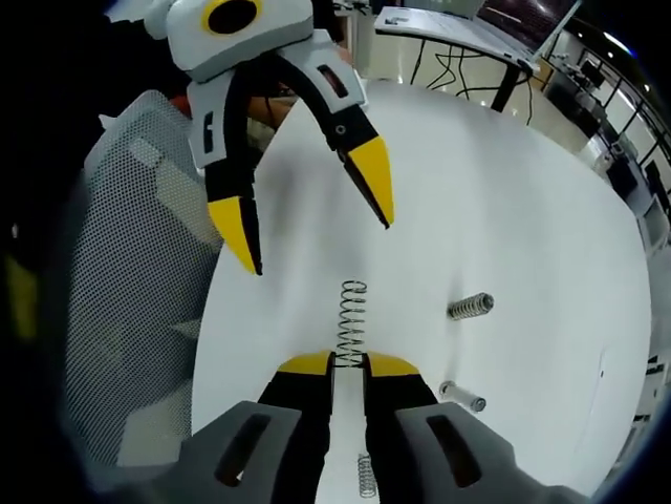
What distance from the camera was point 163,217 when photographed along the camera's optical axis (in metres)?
0.166

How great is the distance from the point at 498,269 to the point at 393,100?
29.9cm

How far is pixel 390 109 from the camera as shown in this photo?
0.283 meters

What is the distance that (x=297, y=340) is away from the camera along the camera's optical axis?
7.08 inches

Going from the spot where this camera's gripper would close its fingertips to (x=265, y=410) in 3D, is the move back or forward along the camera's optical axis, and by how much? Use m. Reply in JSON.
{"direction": "back", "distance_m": 0.071}

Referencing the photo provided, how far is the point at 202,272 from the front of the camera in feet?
0.736

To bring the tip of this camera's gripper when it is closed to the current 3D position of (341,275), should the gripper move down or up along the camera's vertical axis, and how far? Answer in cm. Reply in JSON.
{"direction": "up", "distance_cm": 4.5}

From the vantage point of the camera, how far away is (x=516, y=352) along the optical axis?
162 mm

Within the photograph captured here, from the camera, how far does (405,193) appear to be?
226 mm

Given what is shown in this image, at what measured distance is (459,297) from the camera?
0.612 ft

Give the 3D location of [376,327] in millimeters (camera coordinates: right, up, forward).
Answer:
(29, -60, 182)

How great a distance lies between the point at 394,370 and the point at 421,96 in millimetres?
413

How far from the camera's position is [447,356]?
169 mm

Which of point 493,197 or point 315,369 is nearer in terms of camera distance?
point 315,369

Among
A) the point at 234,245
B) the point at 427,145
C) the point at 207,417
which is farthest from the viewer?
the point at 427,145

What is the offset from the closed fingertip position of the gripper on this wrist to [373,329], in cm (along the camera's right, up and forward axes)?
(2.2, 0.0, 5.6)

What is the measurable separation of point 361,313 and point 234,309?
0.393ft

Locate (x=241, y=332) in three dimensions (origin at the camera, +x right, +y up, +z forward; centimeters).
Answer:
(-9.5, -7.1, 18.3)

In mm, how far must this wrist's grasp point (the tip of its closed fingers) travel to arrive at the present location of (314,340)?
62

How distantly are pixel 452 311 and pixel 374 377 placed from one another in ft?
0.417

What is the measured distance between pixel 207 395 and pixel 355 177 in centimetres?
23.6

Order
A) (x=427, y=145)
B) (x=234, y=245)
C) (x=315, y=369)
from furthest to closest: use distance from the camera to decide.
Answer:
(x=427, y=145), (x=234, y=245), (x=315, y=369)

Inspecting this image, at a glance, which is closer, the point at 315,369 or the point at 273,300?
the point at 315,369

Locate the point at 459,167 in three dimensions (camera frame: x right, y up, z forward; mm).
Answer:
(149, 113, 240)

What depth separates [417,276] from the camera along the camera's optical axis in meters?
0.195

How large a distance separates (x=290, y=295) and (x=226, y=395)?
0.400 ft

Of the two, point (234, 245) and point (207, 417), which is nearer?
point (234, 245)
